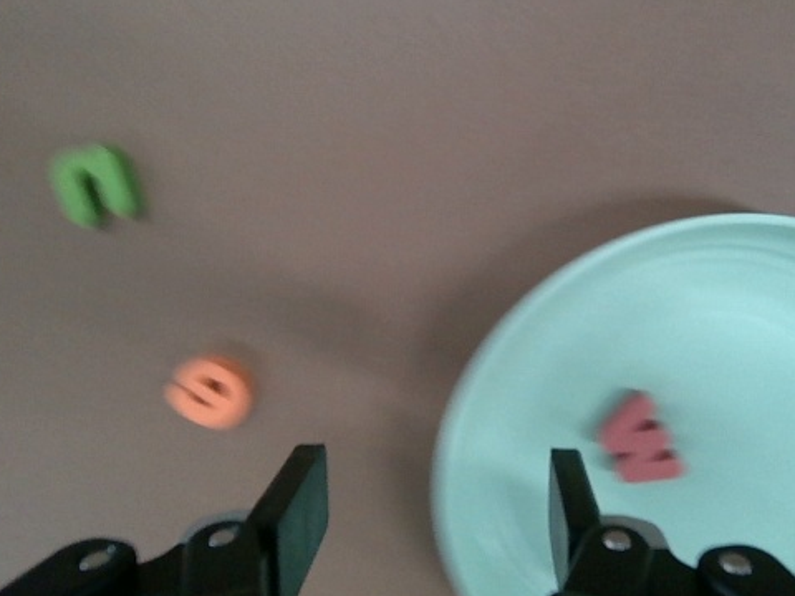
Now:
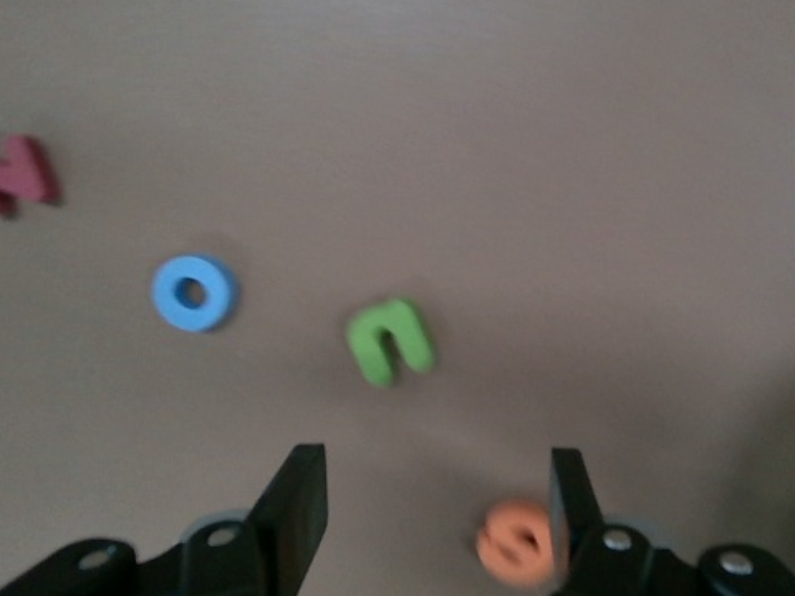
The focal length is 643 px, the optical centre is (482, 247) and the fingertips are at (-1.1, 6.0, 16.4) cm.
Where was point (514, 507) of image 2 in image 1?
[201, 360]
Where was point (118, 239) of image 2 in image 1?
out of view
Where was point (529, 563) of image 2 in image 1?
[218, 408]
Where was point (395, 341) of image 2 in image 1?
[98, 187]
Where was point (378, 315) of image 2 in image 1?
[82, 158]
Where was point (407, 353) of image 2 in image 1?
[110, 199]
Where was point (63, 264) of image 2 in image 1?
out of view
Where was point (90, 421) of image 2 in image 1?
out of view
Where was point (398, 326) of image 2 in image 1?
[102, 173]
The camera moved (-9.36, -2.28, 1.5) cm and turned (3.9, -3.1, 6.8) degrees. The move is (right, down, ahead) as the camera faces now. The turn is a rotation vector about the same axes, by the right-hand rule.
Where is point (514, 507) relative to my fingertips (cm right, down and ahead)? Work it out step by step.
Match in image 1: (201, 360)
Lens distortion: small
With the camera's turn undone = (201, 360) rotated by (-3.9, 3.1, -6.8) degrees = (255, 433)
Disparity in x = 255 - 514 = -259 px
Pixels from centre = 255 - 482 = -227 px
Depth = (focal length · move right - pixels from centre · move ahead) / disparity = (643 · (-9.36) - (-227) · 1.5) / (-259) = (-6018.48 - (-340.5)) / (-259) = -5677.98 / (-259) = 21.9 cm
Right of the camera = (x - centre x) · depth / focal length = (514 - 482) · 21.9 / 643 = 1.1 cm
Down from the camera = (y - centre y) · depth / focal length = (507 - 247) · 21.9 / 643 = 8.9 cm
Offset = (right, down, depth) - fingertips = (1.1, 8.9, 21.9) - (-1.1, 6.0, 16.4) = (2.2, 2.9, 5.5) cm
Between the fingers? no
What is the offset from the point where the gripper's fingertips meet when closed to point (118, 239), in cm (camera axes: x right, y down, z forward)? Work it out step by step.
Match in image 1: out of view, so can't triangulate
Depth ≈ 21.7 cm
Right of the camera = (x - centre x) · depth / focal length = (118 - 482) · 21.7 / 643 = -12.3 cm
Down from the camera = (y - centre y) · depth / focal length = (239 - 247) · 21.7 / 643 = -0.3 cm
Offset = (right, down, depth) - fingertips = (-12.3, -0.3, 21.7) - (-1.1, 6.0, 16.4) = (-11.2, -6.3, 5.3) cm
Between the fingers? no
